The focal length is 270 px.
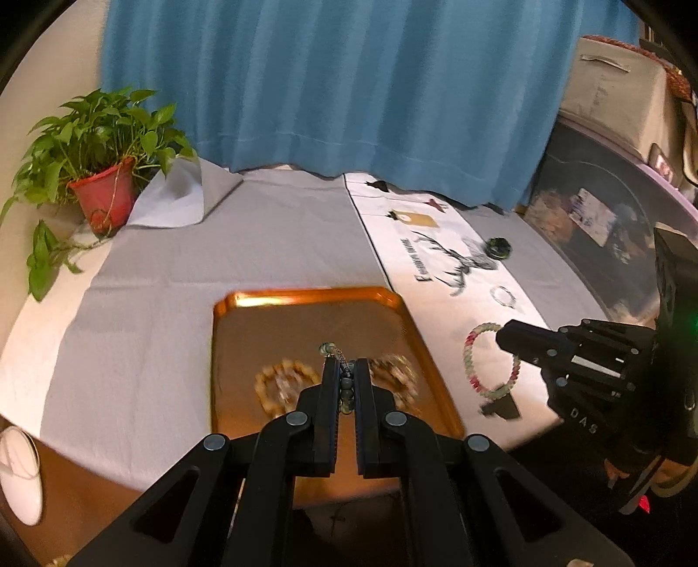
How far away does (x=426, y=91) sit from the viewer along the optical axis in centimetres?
46.9

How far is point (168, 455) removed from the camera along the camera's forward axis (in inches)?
7.15

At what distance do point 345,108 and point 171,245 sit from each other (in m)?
0.47

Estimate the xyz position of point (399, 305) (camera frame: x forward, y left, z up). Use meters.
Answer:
(0.373, -0.073, -0.014)

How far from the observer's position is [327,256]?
434mm

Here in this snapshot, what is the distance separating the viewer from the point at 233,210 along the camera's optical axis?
491 millimetres

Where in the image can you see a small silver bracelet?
(504, 297)

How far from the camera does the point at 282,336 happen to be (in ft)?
1.02

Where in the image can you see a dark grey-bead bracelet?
(336, 354)

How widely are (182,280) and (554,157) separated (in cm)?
106.6

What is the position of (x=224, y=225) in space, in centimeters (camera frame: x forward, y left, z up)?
(45.0, 22.6, 13.0)

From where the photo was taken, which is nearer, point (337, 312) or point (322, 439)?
point (322, 439)

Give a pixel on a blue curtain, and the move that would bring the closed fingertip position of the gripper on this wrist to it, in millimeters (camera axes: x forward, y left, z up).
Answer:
(327, 87), offset (348, 44, 511)

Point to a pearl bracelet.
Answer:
(284, 386)

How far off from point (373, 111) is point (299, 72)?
0.696 feet

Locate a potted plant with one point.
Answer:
[103, 192]

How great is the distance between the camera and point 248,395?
25.1 cm

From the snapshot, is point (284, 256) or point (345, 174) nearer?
point (284, 256)

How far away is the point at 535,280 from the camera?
52.8 cm

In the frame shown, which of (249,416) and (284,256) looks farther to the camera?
(284,256)

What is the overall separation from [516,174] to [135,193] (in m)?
1.02

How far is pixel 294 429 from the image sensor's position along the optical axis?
0.07 metres

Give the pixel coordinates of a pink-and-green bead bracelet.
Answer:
[491, 362]
